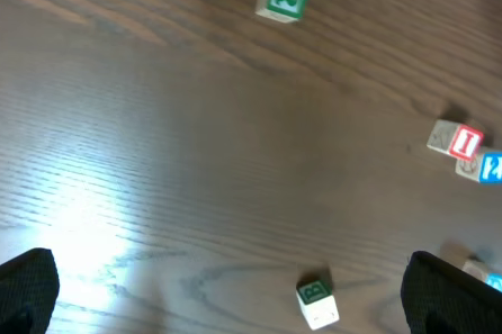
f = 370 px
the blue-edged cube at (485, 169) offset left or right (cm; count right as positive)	+25.3
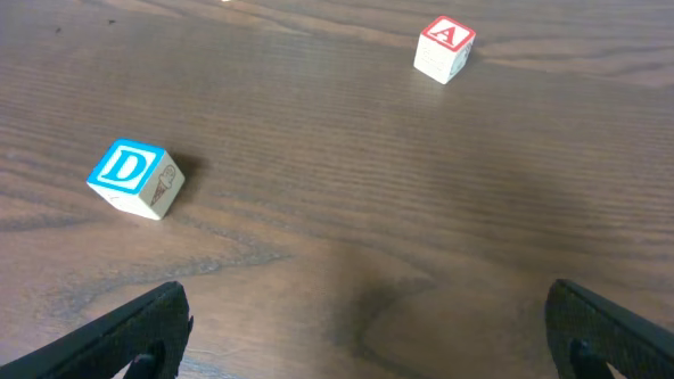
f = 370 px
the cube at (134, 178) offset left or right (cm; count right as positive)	-11.7
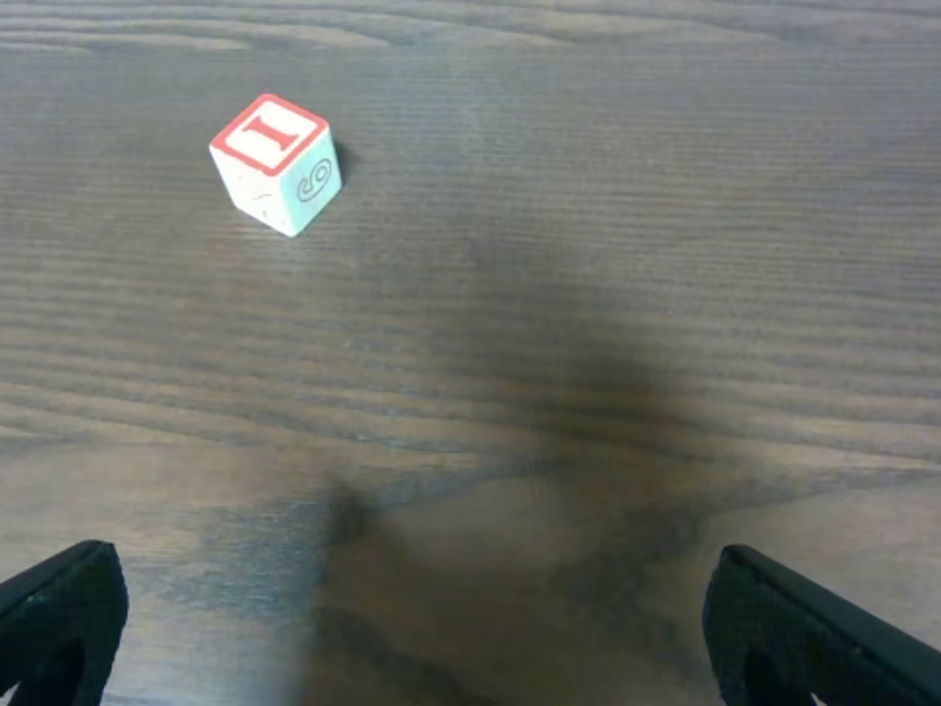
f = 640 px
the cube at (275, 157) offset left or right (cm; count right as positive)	-4.2
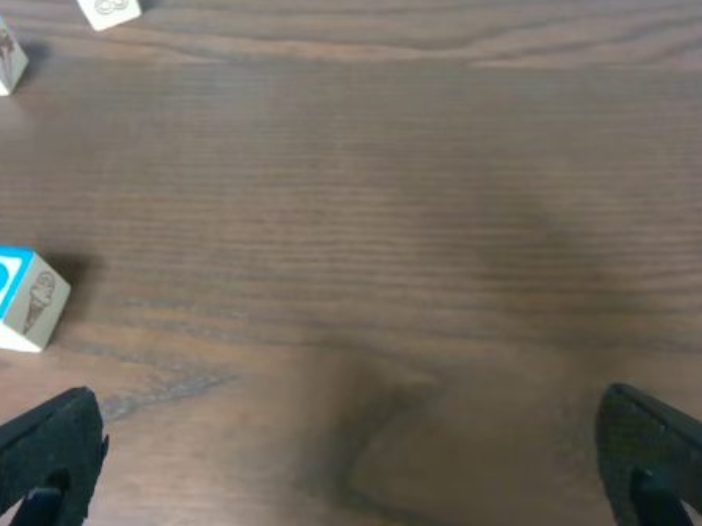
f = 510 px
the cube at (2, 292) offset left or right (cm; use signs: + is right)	-12.2
